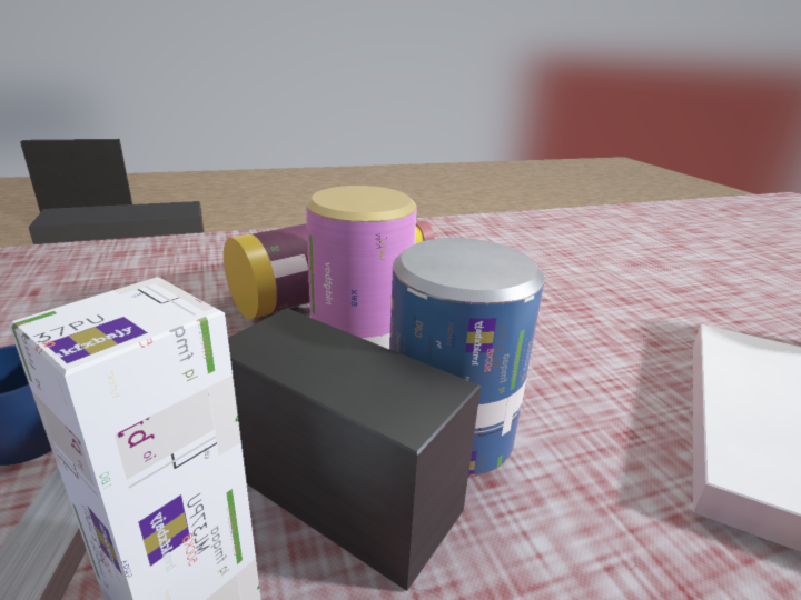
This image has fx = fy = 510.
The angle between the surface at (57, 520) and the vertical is 90 degrees.
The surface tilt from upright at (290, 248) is 51 degrees.
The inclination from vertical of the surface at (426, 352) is 0 degrees.
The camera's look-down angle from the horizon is 27 degrees.
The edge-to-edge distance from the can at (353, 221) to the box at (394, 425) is 6 centimeters.
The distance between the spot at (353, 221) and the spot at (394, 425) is 16 centimeters.
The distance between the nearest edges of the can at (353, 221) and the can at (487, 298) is 5 centimeters.
